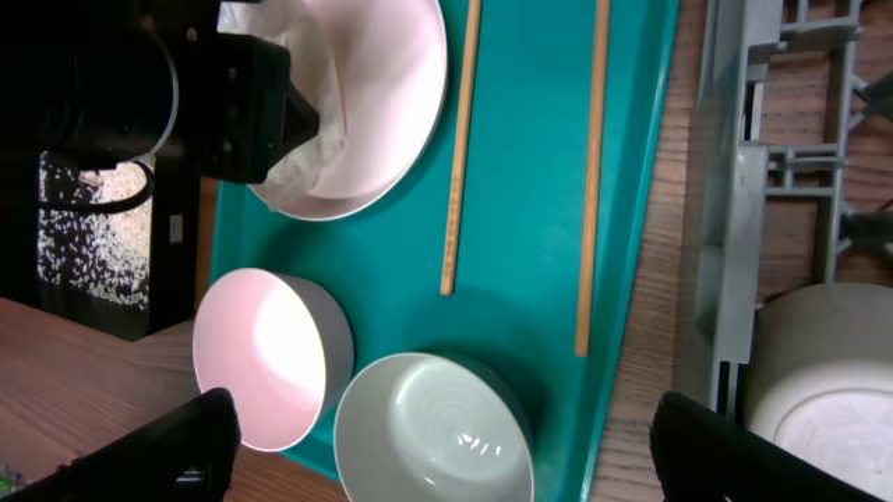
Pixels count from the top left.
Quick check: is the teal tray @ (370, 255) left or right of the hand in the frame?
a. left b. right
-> a
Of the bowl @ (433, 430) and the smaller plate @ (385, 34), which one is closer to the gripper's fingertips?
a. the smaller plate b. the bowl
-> b
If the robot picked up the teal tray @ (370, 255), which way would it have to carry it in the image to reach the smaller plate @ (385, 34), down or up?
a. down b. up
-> b
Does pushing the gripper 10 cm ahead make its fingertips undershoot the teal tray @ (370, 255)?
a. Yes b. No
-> a
